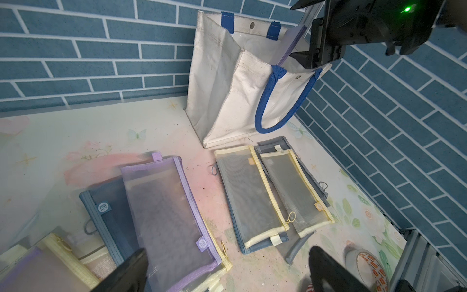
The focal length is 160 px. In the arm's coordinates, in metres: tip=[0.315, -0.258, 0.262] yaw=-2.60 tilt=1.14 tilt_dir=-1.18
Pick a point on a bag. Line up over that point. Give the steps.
Bag: pixel (234, 104)
Where the gripper would land: (183, 274)
Gap right in the image ≈ 0.053 m
Gap up in the image ≈ 0.295 m
Image right, in the arm's axes = (cos(yaw), sin(yaw)) = (cos(-2.60), sin(-2.60)) = (-0.857, -0.516)
Image up, in the arm's axes = (-sin(yaw), cos(yaw)) = (0.516, -0.857)
Move = gap right × image right + gap up × image up = 0.053 × (-0.857, -0.516) + 0.295 × (0.516, -0.857) = (0.107, -0.280) m
Goal = tip + move = (0.315, -0.258) + (0.107, -0.280) = (0.422, -0.538) m
Distance to move = √(0.107² + (-0.280)²) = 0.300 m
Lined up before moving (within 0.02 m)? 0.300 ≥ 0.02, so no
